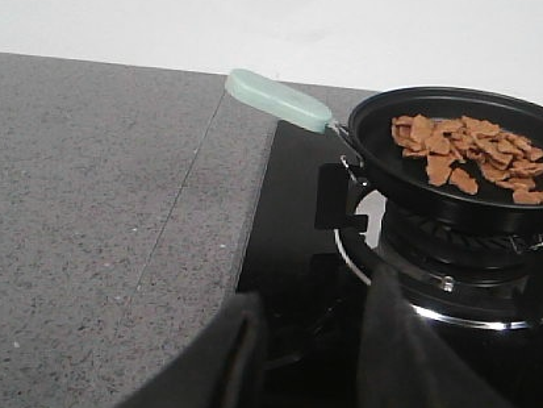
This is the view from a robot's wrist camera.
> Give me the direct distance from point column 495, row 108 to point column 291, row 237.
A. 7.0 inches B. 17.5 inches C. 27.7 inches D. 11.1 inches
A. 7.0 inches
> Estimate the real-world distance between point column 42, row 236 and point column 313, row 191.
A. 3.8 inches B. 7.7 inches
B. 7.7 inches
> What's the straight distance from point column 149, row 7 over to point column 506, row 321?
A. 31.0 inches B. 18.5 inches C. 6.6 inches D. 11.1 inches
B. 18.5 inches
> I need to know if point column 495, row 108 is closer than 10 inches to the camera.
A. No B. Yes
A. No
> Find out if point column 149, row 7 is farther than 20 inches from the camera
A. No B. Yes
B. Yes
